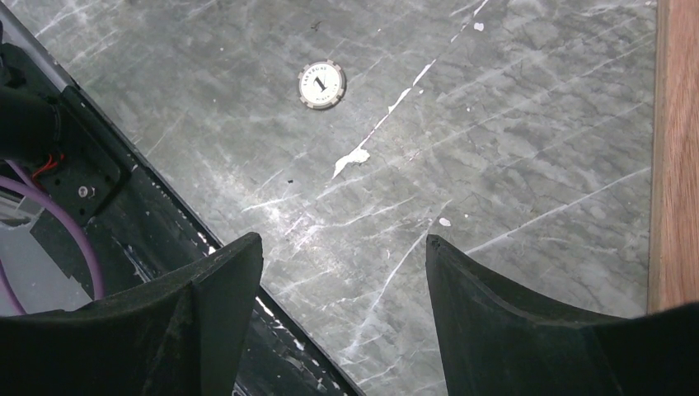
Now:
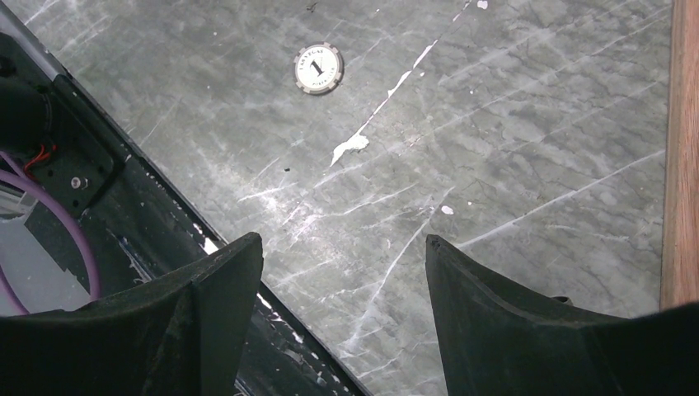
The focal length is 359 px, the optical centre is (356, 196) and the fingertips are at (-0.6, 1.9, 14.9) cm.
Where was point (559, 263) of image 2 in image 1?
[551, 274]
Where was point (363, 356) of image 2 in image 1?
[363, 363]
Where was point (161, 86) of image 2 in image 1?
[168, 98]
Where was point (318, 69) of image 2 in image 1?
[321, 85]
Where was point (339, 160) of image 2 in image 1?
[340, 173]
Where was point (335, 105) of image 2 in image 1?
[337, 119]
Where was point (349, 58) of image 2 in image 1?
[352, 75]
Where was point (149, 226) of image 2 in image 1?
[154, 234]
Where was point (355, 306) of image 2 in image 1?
[355, 314]
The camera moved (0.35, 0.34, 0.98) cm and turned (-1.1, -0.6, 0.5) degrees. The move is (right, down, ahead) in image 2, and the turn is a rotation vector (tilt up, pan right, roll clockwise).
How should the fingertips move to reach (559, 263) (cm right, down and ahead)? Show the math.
Same point in image 1: (551, 274)
Lens distortion: small
Corrected for the turn = (551, 274) rotated by (1.1, 0.6, -0.5) degrees = (556, 266)
Shift in x = 556 - 559 = -3 px, too small to triangulate
Estimated depth ≈ 22.8 cm
Right of the camera = (x - centre x) * depth / focal length = (559 - 356) * 22.8 / 359 = 12.9 cm
Down from the camera = (y - centre y) * depth / focal length = (263 - 196) * 22.8 / 359 = 4.3 cm
Offset = (right, down, depth) - fingertips = (12.9, 4.3, 22.8) - (-0.6, 1.9, 14.9) = (13.5, 2.4, 7.9) cm
Would closing now pinch that exact spot? no
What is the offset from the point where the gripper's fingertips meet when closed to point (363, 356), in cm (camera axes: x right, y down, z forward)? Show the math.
Same point in image 1: (363, 363)
Lens distortion: small
Corrected for the turn = (363, 363) rotated by (1.1, 0.6, -0.5) degrees = (368, 355)
Shift in x = 368 - 363 = 5 px, too small to triangulate
Estimated depth ≈ 25.8 cm
Right of the camera = (x - centre x) * depth / focal length = (363 - 356) * 25.8 / 359 = 0.5 cm
Down from the camera = (y - centre y) * depth / focal length = (356 - 196) * 25.8 / 359 = 11.5 cm
Offset = (right, down, depth) - fingertips = (0.5, 11.5, 25.8) - (-0.6, 1.9, 14.9) = (1.1, 9.6, 10.9) cm
Would closing now pinch that exact spot? no
